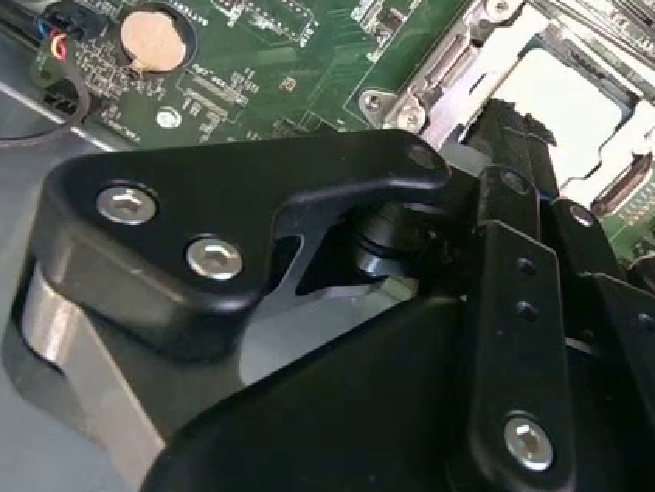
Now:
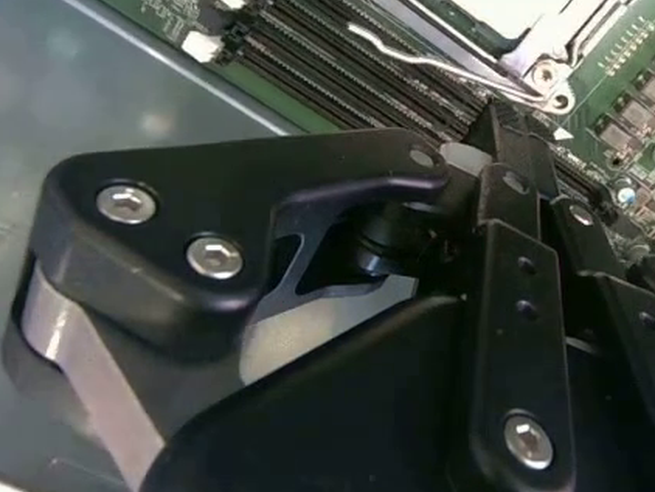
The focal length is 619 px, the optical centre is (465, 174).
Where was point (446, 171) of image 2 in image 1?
on the gripper
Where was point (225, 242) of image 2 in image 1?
on the gripper
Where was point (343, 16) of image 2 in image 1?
hidden
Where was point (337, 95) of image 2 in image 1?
hidden
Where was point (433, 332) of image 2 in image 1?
on the gripper
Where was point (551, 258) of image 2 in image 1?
on the gripper
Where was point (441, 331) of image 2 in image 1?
on the gripper
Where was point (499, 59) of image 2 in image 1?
hidden
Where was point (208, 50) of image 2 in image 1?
hidden
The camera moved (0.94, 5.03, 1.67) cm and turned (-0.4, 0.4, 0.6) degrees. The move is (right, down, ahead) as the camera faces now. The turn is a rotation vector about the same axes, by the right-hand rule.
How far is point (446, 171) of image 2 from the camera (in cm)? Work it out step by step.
In image 1: it moves with the camera, so can't triangulate
Estimated depth ≈ 11.2 cm
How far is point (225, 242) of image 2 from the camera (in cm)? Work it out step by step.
In image 1: it moves with the camera, so can't triangulate
Estimated depth ≈ 7.2 cm
